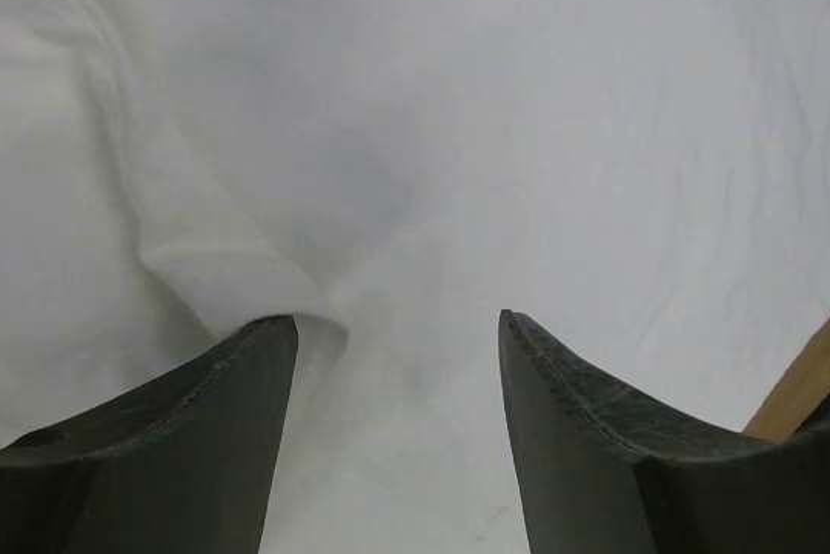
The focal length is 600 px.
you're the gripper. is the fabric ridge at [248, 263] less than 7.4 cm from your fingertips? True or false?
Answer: True.
